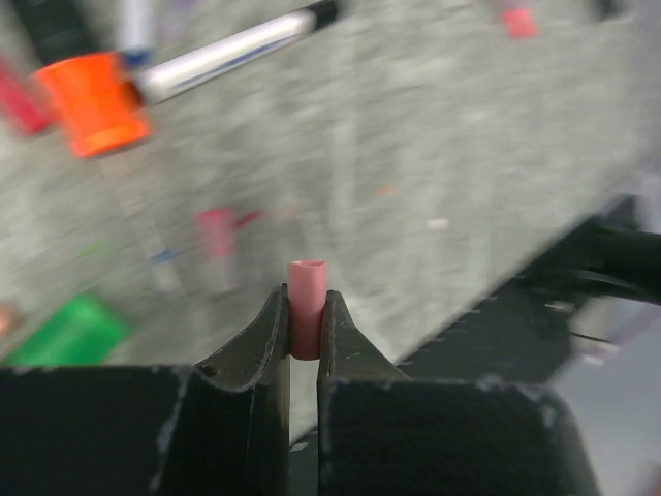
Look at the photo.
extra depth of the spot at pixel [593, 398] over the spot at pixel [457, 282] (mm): 132
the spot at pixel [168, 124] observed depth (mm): 181
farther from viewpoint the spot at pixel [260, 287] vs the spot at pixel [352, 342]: spot at pixel [260, 287]
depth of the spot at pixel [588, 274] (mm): 372
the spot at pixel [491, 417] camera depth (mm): 32
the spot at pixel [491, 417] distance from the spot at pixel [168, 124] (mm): 185
